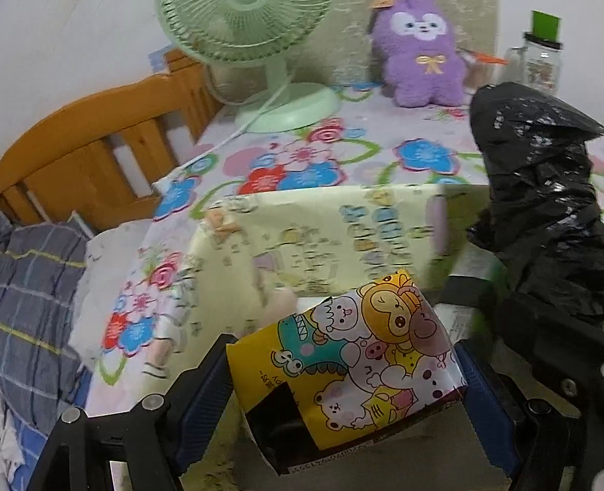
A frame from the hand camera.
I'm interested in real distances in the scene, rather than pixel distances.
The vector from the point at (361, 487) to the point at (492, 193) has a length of 16 centimetres.
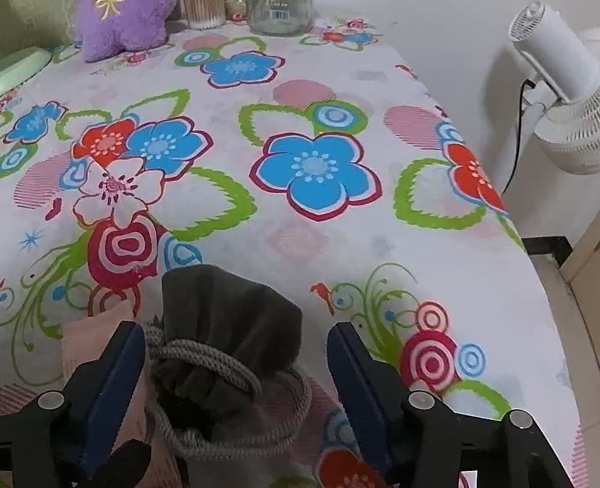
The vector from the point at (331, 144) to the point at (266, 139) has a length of 5 centimetres.
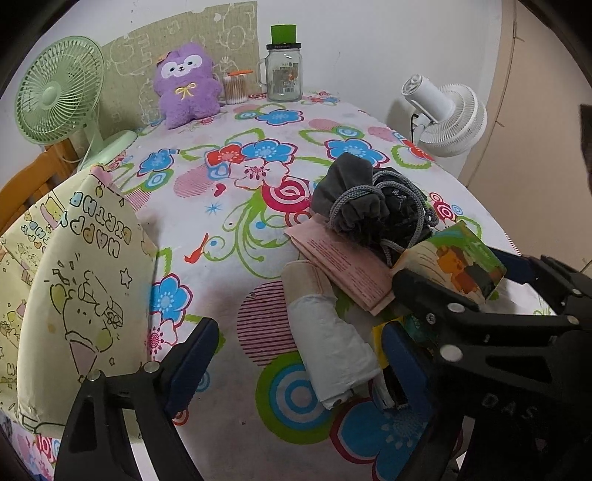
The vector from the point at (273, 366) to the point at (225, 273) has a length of 8 centimetres.
